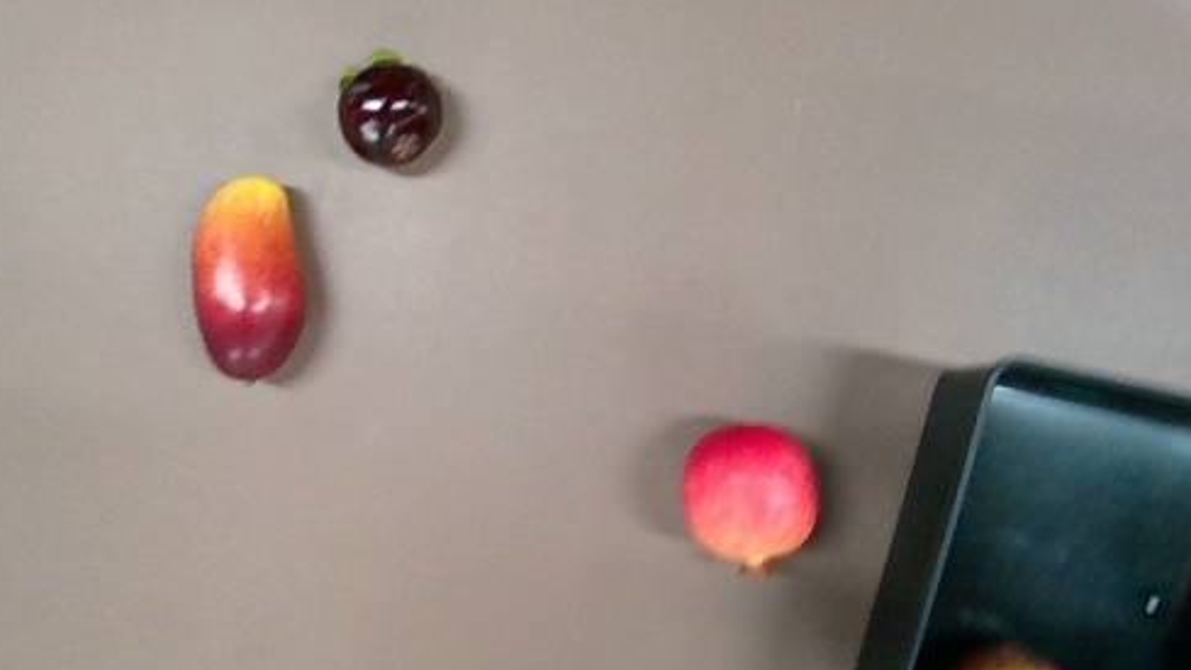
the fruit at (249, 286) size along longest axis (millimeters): 119
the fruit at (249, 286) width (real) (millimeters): 63
